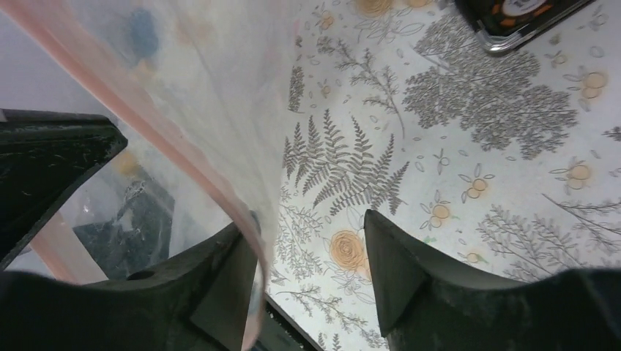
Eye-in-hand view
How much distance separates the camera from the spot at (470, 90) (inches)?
9.5 inches
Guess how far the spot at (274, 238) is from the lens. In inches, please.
14.3 inches
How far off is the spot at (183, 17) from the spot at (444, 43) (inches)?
13.9 inches
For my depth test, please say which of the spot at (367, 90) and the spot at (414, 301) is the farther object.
the spot at (367, 90)
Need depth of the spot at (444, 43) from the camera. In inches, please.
9.8 inches
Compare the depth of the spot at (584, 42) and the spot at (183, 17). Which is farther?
the spot at (183, 17)
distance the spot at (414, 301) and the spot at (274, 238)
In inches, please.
11.7 inches
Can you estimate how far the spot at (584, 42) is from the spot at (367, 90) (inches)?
6.0 inches
